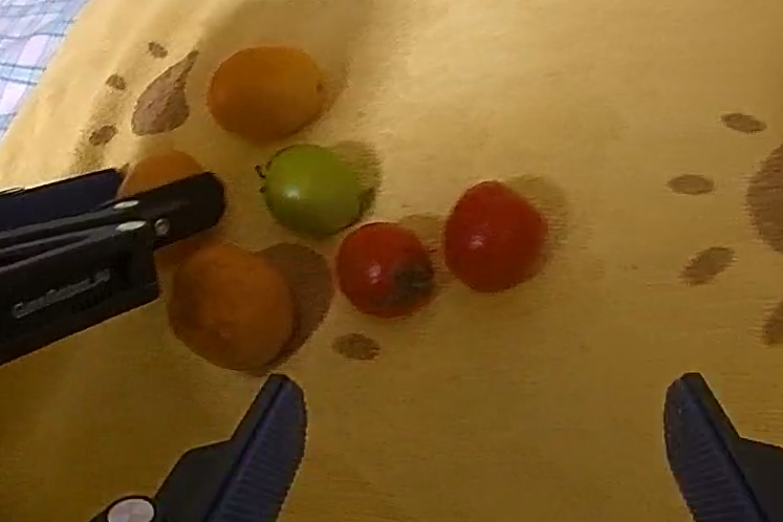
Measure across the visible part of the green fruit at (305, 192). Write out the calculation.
Physical span ≈ 2.9 cm
Edges: (270, 210), (354, 168)
Apparent span = √((354 − 270)² + (210 − 168)²) = 94 px
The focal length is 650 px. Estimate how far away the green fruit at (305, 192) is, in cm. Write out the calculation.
Depth = focal length × physical span ÷ apparent span = 650 × 2.9 ÷ 94 = 20.1 cm
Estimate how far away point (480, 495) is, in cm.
14.7
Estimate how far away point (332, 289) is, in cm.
19.0
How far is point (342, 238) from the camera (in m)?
0.198
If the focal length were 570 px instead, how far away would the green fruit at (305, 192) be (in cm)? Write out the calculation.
Depth = focal length × physical span ÷ apparent span = 570 × 2.9 ÷ 94 = 17.6 cm
